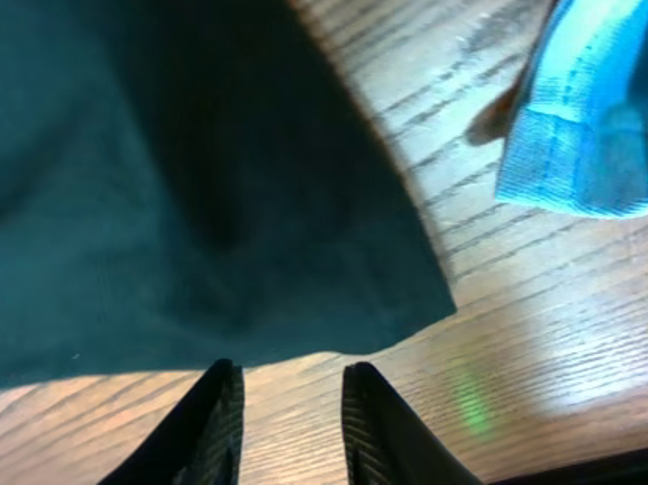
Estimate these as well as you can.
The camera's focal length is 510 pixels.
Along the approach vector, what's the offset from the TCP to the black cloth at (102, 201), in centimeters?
Estimated 4.5 centimetres.
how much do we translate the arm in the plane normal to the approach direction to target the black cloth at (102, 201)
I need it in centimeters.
4.8 centimetres left and 1.8 centimetres up in the gripper's frame.
